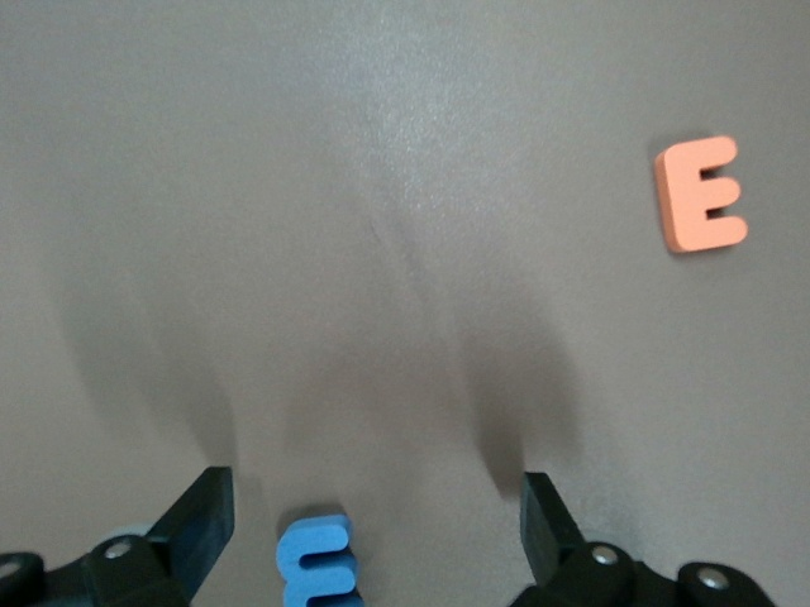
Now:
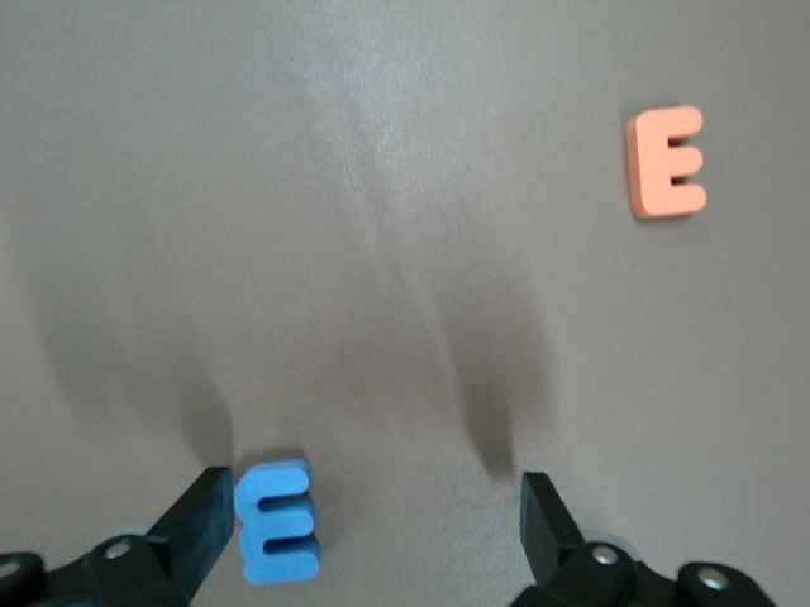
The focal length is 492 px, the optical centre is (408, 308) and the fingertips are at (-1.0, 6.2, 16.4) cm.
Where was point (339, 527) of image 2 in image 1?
[382, 582]
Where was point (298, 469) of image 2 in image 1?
[337, 525]
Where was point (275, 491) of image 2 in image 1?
[316, 548]
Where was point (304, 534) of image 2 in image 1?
[346, 591]
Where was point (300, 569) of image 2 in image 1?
out of view
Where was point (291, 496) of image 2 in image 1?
[332, 552]
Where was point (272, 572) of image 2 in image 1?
out of view
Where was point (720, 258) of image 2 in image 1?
[768, 290]
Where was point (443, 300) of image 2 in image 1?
[465, 331]
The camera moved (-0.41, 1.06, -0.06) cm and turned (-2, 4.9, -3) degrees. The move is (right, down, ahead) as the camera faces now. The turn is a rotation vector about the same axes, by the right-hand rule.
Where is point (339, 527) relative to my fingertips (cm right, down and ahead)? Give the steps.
Same point in image 1: (382, 582)
Lens distortion: small
Without the rotation = (382, 582) rotated by (2, -4.9, 3) degrees = (327, 560)
Shift in y = 560 - 527 = 33 px
Pixels from centre = 560 - 308 = 252 px
Depth = (focal length * move down - pixels from centre * move ahead) / shift = (492 * 1.06 - 252 * (-0.06)) / 33 = (521.52 - (-15.12)) / 33 = 536.64 / 33 = 16.3 cm
Right of the camera = (x - centre x) * depth / focal length = (339 - 408) * 16.3 / 492 = -2.3 cm
Down from the camera = (y - centre y) * depth / focal length = (527 - 308) * 16.3 / 492 = 7.3 cm
From the fingertips = (right, down, depth) - fingertips = (-2.3, 7.3, 16.3) - (-1.0, 6.2, 16.4) = (-1.3, 1.1, -0.1) cm
Is that point where the fingertips would close? maybe
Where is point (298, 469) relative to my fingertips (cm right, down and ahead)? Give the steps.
Same point in image 1: (337, 525)
Lens distortion: small
Without the rotation = (337, 525) rotated by (2, -4.9, 3) degrees = (284, 503)
Shift in y = 503 - 469 = 34 px
Pixels from centre = 503 - 308 = 195 px
Depth = (focal length * move down - pixels from centre * move ahead) / shift = (492 * 1.06 - 195 * (-0.06)) / 34 = (521.52 - (-11.7)) / 34 = 533.22 / 34 = 15.7 cm
Right of the camera = (x - centre x) * depth / focal length = (298 - 408) * 15.7 / 492 = -3.5 cm
Down from the camera = (y - centre y) * depth / focal length = (469 - 308) * 15.7 / 492 = 5.1 cm
From the fingertips = (right, down, depth) - fingertips = (-3.5, 5.1, 15.7) - (-1.0, 6.2, 16.4) = (-2.5, -1.1, -0.7) cm
Is that point where the fingertips would close? maybe
